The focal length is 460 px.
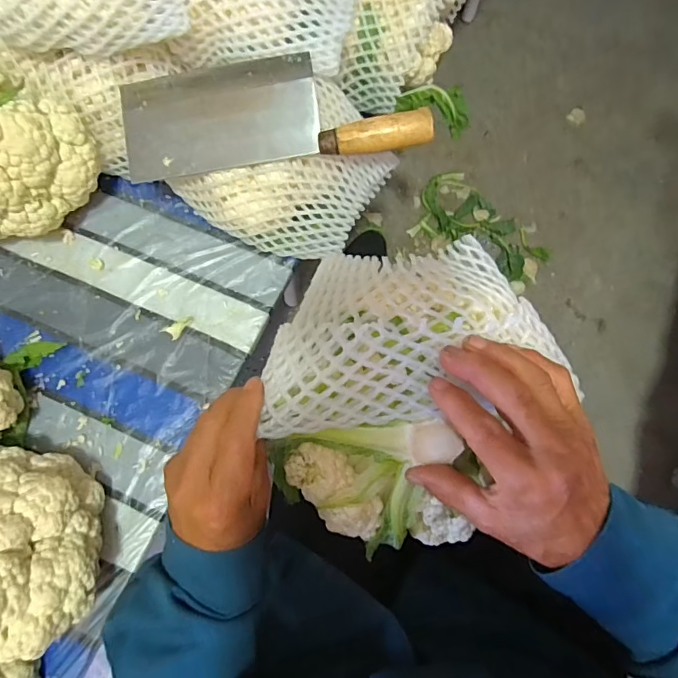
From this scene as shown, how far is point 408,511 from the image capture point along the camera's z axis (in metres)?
0.348

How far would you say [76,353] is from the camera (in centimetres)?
46.5

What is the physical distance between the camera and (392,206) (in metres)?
1.020

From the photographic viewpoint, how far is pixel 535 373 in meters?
0.290

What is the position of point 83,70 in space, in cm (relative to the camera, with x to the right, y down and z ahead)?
(-24.4, -25.7, 42.4)

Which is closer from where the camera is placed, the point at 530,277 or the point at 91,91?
the point at 91,91

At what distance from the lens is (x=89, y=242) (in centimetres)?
49.9

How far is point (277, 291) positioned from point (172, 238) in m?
0.134

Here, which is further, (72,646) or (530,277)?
(530,277)

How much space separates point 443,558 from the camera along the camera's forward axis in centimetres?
43.8

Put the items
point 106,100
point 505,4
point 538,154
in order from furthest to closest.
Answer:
point 505,4 → point 538,154 → point 106,100

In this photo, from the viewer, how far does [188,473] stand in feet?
0.951

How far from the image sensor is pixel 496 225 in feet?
3.283

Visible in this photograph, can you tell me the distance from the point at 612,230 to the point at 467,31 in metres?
0.633

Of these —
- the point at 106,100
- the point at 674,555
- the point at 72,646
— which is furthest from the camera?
the point at 106,100

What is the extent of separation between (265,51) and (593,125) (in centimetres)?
102.4

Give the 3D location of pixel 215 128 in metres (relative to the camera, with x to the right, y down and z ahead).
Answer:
(-0.117, -0.198, 0.424)

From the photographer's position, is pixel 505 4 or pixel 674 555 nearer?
pixel 674 555

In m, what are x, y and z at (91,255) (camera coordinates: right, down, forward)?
(-0.271, -0.092, 0.494)

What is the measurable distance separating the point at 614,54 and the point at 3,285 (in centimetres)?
146.7

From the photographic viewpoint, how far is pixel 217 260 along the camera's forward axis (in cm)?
50.1

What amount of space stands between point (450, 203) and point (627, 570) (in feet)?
2.832

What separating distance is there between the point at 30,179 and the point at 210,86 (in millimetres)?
188
